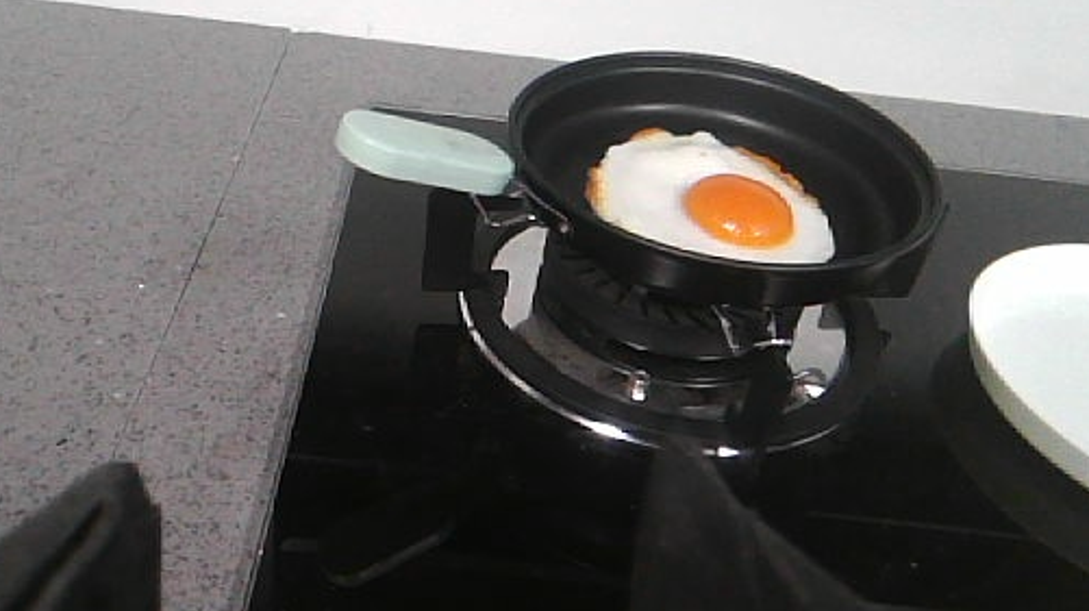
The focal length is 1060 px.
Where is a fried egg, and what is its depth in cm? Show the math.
Position in the image: (690, 192)
Opposite edges: (601, 164), (828, 229)
Apparent size = √((828 - 601)² + (229 - 164)²) = 236 px
Actual size ≈ 9.0 cm
Distance = focal length · actual size / apparent size = 1060 · 9.0 / 236 = 40.4 cm
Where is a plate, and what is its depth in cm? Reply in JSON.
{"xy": [1042, 305], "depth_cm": 48.9}
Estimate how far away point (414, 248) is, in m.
0.499
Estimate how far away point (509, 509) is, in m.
0.374
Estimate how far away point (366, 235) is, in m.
0.505
